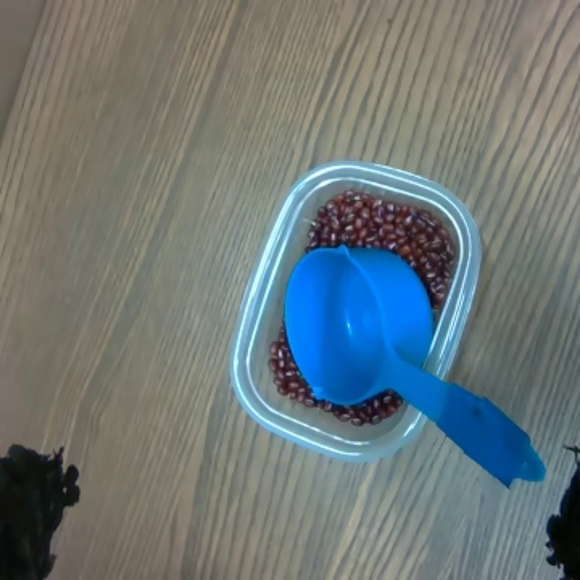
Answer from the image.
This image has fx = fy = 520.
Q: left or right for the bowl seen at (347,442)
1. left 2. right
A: 2. right
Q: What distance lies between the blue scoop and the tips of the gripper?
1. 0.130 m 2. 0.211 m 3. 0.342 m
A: 2. 0.211 m
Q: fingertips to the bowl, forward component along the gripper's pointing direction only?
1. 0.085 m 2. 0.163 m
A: 2. 0.163 m
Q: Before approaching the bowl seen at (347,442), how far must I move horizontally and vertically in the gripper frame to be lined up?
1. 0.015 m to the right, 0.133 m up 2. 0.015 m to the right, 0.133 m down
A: 2. 0.015 m to the right, 0.133 m down
